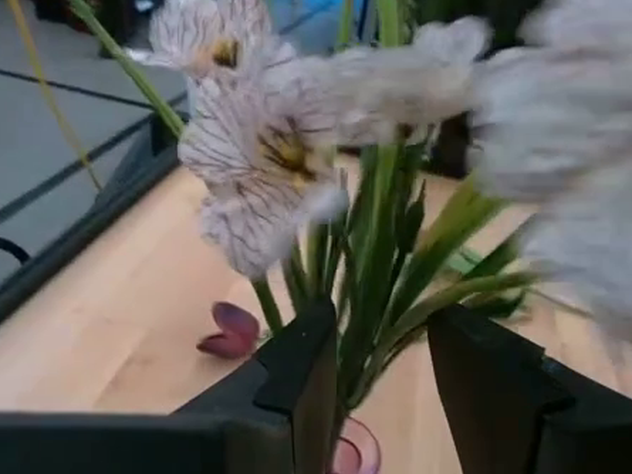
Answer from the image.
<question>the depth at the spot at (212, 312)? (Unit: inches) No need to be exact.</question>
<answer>Around 15 in</answer>
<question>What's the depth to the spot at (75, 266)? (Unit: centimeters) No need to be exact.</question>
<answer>Around 46 cm</answer>
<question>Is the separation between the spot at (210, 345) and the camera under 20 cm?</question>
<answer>No</answer>
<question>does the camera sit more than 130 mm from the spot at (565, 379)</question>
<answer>No</answer>
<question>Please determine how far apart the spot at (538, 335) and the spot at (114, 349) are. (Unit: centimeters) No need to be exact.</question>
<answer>Around 39 cm</answer>
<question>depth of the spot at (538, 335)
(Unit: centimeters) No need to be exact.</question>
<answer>Around 44 cm</answer>
